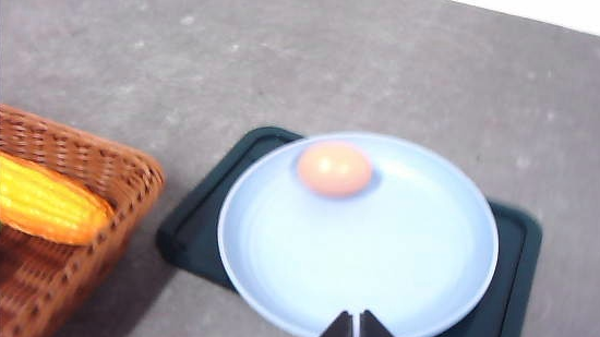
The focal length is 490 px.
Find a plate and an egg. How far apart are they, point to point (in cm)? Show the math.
Plate: at (404, 251), depth: about 36.9 cm
Egg: at (334, 169), depth: about 37.1 cm
Difference across the image: about 8.1 cm
Depth difference = 37.1 - 36.9 = 0.2 cm
Total distance = sqrt(difference across the image^2 + depth difference^2) = sqrt(8.1^2 + 0.2^2) = 8.1 cm
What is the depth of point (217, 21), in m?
0.586
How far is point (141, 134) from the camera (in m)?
0.448
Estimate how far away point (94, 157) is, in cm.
35.3
